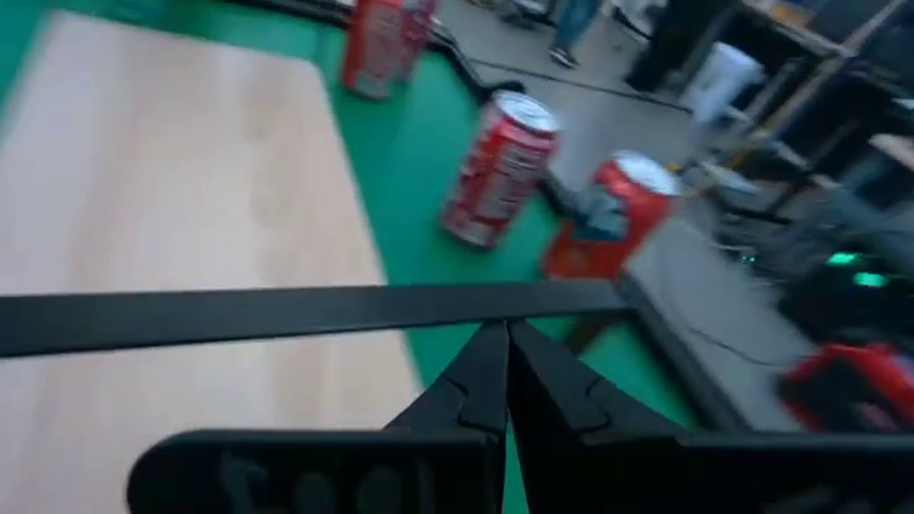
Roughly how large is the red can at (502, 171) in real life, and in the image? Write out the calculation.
Real size ≈ 12.4 cm
Edges: (473, 243), (532, 100)
Size in the image = √((532 - 473)² + (243 - 100)²) = 155 px
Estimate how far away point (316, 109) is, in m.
0.390
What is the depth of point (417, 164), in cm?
48.2
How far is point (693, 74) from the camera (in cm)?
422.4
